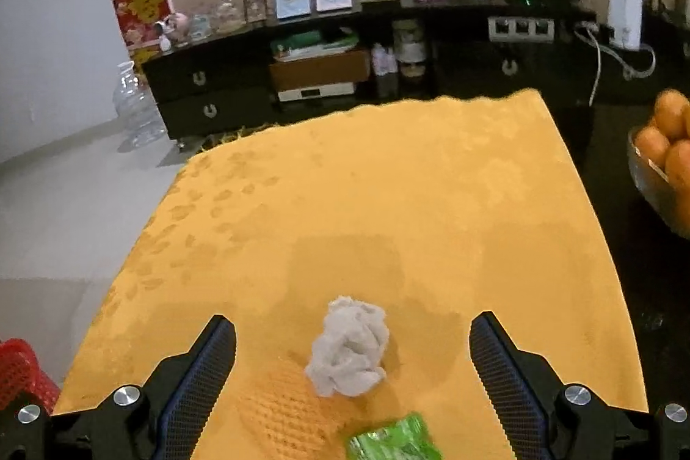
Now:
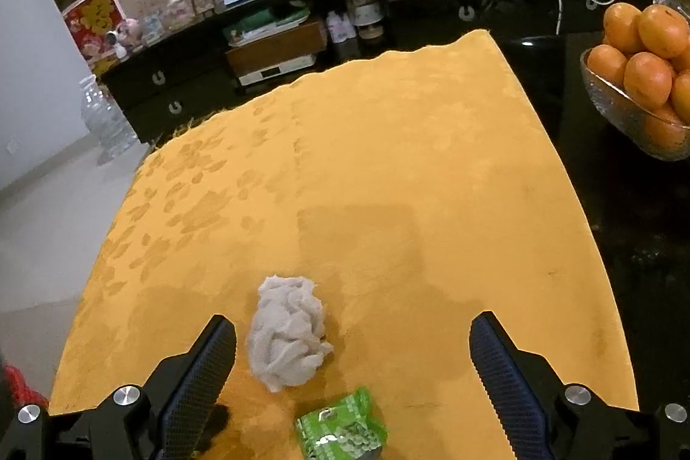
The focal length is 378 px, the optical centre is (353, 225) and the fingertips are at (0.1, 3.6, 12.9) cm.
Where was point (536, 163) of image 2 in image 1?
[577, 228]
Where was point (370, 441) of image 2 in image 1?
out of view
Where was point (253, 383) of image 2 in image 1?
[305, 399]
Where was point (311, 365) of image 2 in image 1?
[367, 386]
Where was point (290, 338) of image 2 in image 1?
[346, 358]
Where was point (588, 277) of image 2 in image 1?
[616, 333]
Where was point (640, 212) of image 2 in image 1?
[660, 282]
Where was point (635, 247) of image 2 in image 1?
[643, 312]
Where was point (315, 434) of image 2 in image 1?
[374, 452]
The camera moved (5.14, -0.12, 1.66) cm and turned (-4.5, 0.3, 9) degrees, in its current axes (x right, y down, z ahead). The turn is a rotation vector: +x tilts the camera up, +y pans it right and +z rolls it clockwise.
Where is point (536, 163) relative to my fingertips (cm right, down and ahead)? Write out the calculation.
Same point in image 1: (577, 228)
Lens distortion: too large to triangulate
Estimated depth ≈ 30.1 cm
Right of the camera ≈ 16.1 cm
Down from the camera ≈ -5.4 cm
From the fingertips = (right, down, depth) − fingertips = (16.1, -5.4, 30.1) − (0.1, 3.6, 12.9) = (16.0, -9.0, 17.2) cm
Between the fingers? no
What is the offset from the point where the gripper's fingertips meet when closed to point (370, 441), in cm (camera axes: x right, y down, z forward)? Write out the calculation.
Same point in image 1: out of view, so can't triangulate
Estimated depth ≈ 17.8 cm
Right of the camera ≈ 0.9 cm
Down from the camera ≈ 11.5 cm
From the fingertips = (right, down, depth) − fingertips = (0.9, 11.5, 17.8) − (0.1, 3.6, 12.9) = (0.8, 7.9, 4.9) cm
Between the fingers? no
